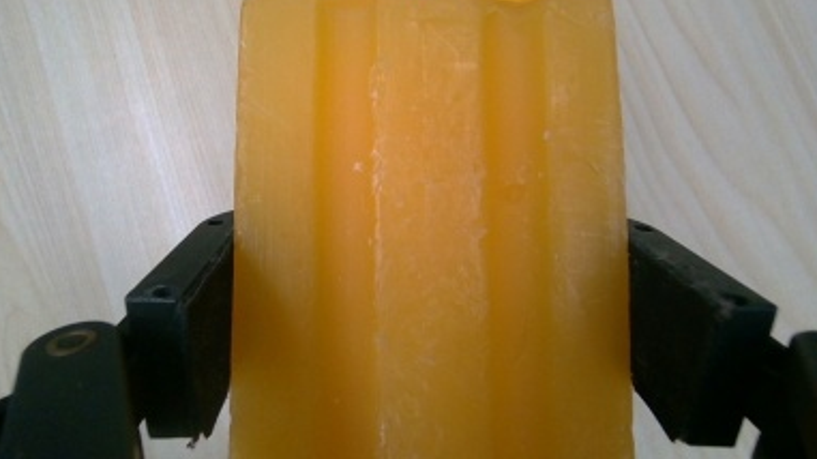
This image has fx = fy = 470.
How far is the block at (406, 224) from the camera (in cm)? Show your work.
Actual span ~ 6.7 cm
Edges: (236, 224), (625, 224)
Span in the image = 625 - 236 = 389 px
Distance = focal length * actual span / span in the image = 470 * 6.7 / 389 = 8.1 cm
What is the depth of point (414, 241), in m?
0.078
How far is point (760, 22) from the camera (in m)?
0.197
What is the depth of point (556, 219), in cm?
7.8
